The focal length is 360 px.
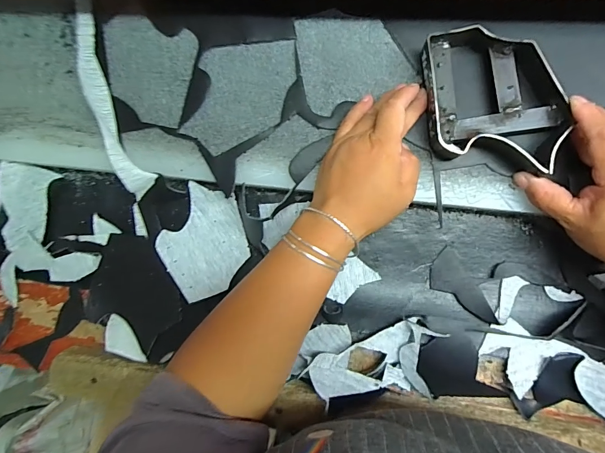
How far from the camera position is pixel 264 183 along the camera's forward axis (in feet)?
1.23

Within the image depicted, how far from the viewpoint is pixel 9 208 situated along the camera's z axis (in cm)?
42.5

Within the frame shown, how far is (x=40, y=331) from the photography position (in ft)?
1.36

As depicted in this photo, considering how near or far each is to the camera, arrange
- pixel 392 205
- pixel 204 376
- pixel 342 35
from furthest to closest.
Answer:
pixel 342 35, pixel 392 205, pixel 204 376

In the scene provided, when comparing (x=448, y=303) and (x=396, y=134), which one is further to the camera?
(x=448, y=303)

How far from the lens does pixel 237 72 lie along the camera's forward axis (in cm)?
36.9

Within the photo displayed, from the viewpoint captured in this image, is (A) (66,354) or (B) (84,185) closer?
(A) (66,354)

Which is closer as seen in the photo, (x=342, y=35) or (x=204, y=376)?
(x=204, y=376)

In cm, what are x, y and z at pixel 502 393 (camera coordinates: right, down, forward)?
(19.2, 16.1, 34.6)

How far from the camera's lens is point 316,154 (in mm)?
361

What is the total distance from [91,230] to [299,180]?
0.840 ft

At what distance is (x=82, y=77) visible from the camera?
0.37 m

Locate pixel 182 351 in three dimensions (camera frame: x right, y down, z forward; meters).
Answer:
(-0.099, 0.103, 0.296)

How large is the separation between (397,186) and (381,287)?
0.405ft

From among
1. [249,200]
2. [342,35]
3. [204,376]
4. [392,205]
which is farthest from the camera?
[249,200]

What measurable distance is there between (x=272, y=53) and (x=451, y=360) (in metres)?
0.35

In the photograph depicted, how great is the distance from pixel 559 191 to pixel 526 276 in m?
0.10

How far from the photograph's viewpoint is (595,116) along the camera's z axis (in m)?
0.28

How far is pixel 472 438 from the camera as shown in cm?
23.1

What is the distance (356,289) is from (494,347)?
0.467ft

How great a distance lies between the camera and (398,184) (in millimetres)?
304

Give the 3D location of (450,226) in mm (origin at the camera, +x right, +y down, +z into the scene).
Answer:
(155, 0, 377)

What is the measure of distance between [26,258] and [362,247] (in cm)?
38.0
